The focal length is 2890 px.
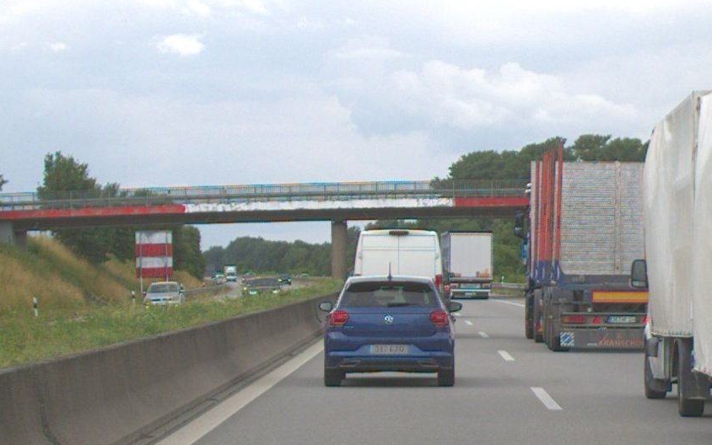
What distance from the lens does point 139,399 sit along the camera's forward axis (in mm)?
25378

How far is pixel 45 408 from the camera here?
2024 centimetres

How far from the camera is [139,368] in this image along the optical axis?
25.8m

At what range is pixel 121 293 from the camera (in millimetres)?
31169

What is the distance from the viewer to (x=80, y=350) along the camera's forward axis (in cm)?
2390

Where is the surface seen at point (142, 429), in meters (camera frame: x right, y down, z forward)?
(-1.79, 1.73, 24.39)

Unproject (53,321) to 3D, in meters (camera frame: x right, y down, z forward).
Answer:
(-2.76, 0.90, 26.56)

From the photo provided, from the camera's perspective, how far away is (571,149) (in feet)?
190

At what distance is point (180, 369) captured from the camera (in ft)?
95.9

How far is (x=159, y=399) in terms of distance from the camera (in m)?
26.7

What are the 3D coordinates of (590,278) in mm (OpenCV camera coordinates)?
(4262, 1013, 52338)

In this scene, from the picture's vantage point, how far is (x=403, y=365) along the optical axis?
35994 millimetres
